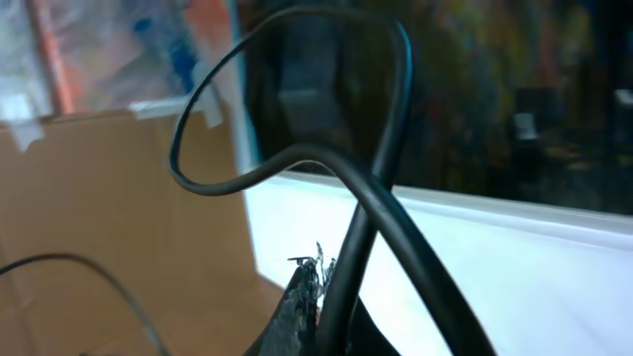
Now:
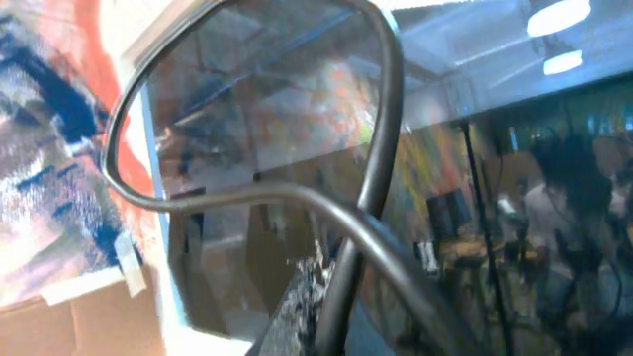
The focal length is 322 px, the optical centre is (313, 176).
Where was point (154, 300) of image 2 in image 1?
[230, 134]
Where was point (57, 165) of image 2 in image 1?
out of view
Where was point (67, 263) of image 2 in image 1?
[150, 83]
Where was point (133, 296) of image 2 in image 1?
[210, 127]
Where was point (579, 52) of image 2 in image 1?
out of view
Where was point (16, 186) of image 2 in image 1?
out of view
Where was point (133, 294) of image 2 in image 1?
[210, 126]
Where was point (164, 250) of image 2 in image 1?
[240, 91]
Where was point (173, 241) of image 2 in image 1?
[248, 81]
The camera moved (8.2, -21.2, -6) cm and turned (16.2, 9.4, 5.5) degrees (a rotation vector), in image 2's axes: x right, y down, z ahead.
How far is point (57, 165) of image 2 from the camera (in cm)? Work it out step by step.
In image 1: out of view, so can't triangulate
Estimated depth ≈ 93.6 cm
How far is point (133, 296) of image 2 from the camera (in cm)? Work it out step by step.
In image 1: (210, 127)
Lens distortion: small
Corrected for the turn = (210, 127) rotated by (-16.2, -9.4, -5.5) degrees = (147, 232)
Parallax in y = 232 - 296 = -64 px
Pixels from centre = 232 - 176 = 56 px
Depth = (focal length · move down - pixels from centre · move ahead) / parallax = (322 · (-21.2) - 56 · (-6)) / (-64) = (-6826.4 - (-336)) / (-64) = -6490.4 / (-64) = 101.4 cm
